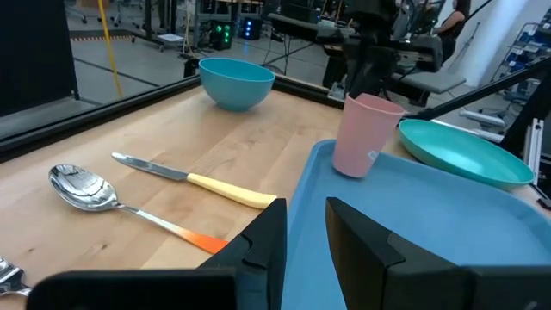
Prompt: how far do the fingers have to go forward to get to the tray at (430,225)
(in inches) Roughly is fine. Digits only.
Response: 9

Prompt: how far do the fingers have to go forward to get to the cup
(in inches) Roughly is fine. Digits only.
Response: 11

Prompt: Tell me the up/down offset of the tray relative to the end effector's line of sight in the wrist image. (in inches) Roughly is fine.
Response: 6 down

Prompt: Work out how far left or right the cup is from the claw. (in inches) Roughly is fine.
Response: 4 right

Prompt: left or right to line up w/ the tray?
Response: right

